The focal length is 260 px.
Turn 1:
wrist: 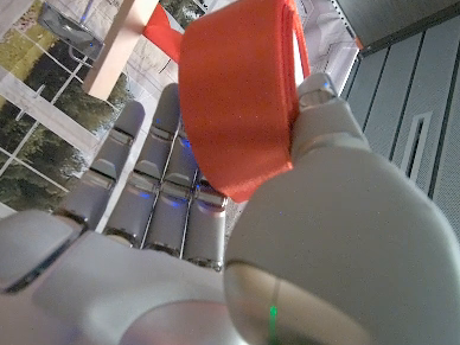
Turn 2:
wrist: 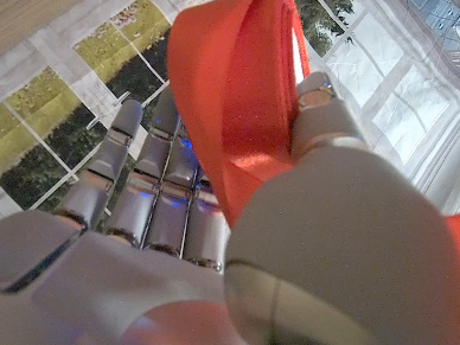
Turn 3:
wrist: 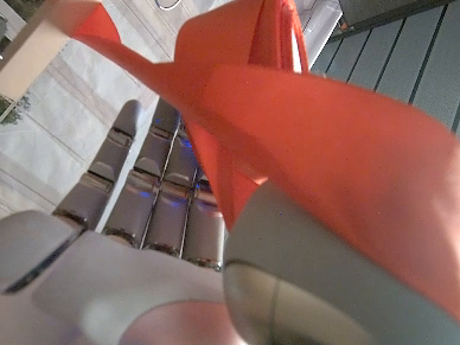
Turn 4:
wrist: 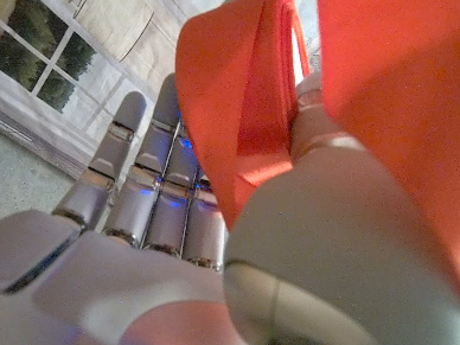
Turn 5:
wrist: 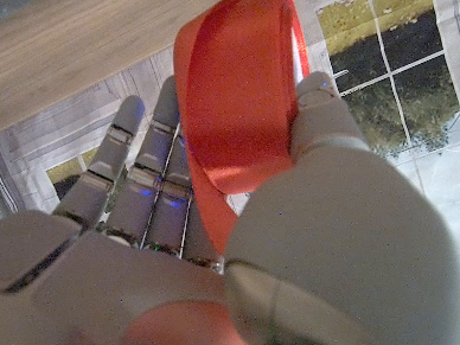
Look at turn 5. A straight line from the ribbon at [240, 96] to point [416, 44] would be 19.0 inches long.
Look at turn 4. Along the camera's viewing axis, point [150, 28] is 20.3 inches out.
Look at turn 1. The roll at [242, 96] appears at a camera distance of 3.8 inches.
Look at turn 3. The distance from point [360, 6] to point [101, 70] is 85.1 inches.
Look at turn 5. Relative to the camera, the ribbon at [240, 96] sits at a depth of 3.6 inches.
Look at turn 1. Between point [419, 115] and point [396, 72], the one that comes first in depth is point [419, 115].
